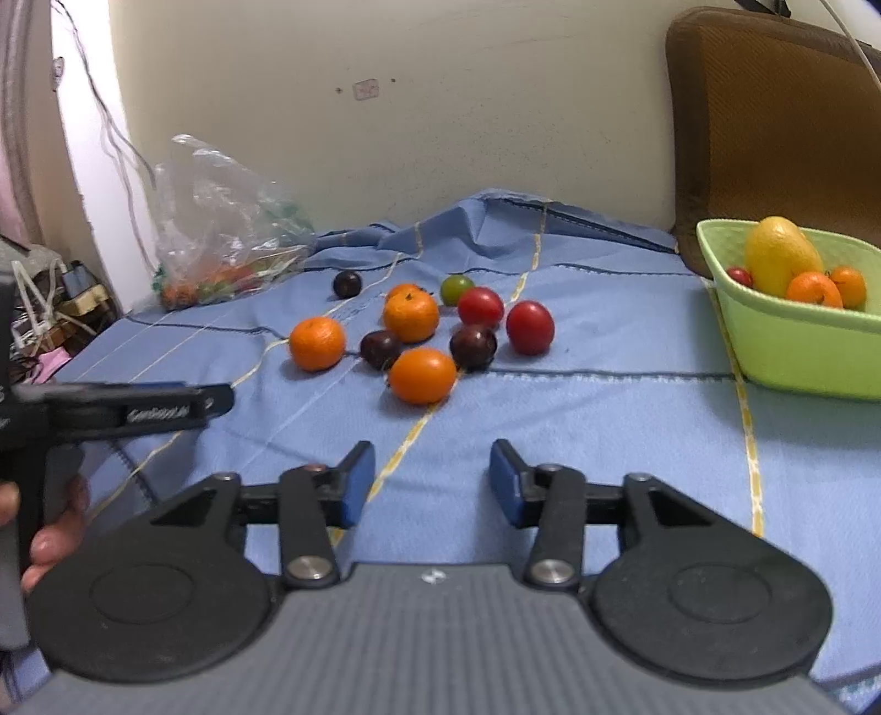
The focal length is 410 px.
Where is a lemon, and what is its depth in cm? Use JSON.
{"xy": [775, 267], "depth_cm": 19.2}
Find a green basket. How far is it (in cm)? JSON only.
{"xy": [769, 329], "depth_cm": 13.9}
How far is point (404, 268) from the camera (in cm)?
41.1
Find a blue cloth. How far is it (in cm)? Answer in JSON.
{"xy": [631, 388], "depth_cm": 18.9}
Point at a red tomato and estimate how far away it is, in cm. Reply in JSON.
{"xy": [530, 324], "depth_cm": 22.5}
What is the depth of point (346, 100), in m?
0.449
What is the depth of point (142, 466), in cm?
20.9
